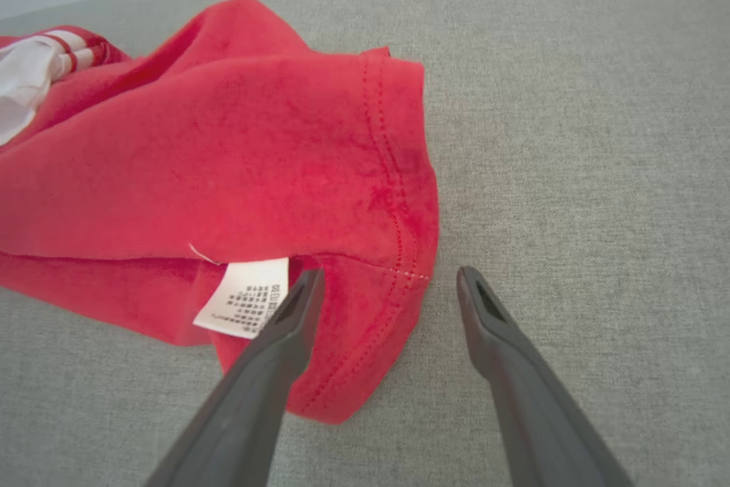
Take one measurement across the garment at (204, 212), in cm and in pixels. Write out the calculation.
Actual size ≈ 14.9 cm
Edge pixels: (151, 336), (286, 25)
Apparent size = √((286 − 151)² + (336 − 25)²) = 339 px
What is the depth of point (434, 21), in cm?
20.0
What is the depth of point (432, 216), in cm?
11.9
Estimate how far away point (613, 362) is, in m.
0.12
